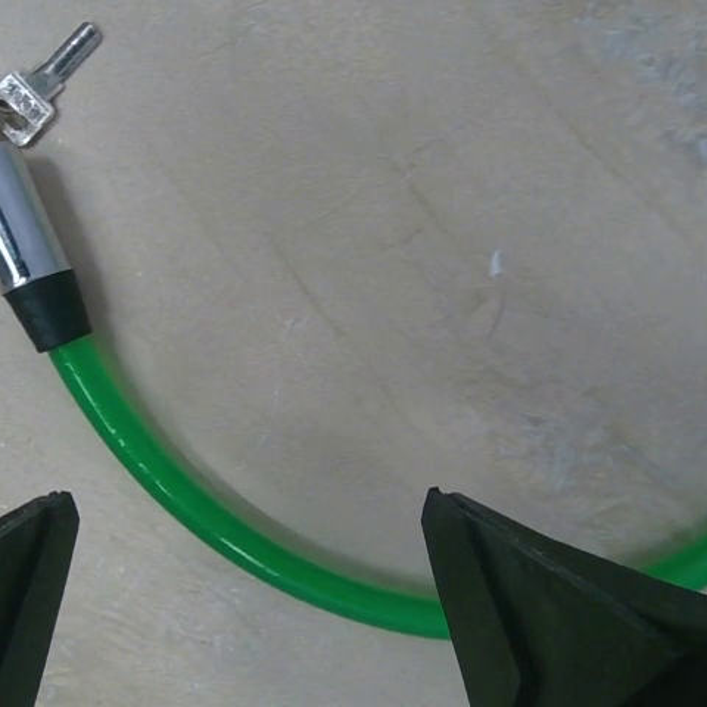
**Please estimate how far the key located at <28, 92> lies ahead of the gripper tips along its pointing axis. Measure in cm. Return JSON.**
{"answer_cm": 11.1}

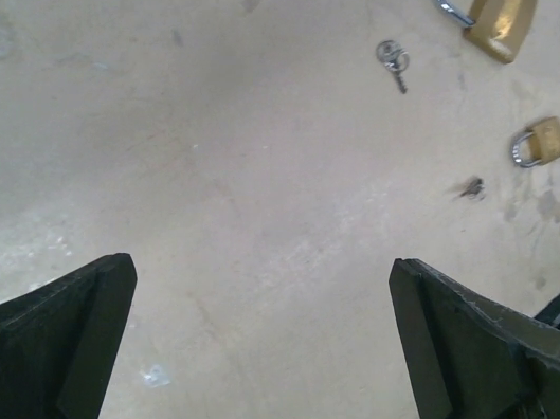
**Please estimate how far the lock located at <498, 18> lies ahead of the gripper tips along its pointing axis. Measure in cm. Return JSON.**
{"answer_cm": 27.6}

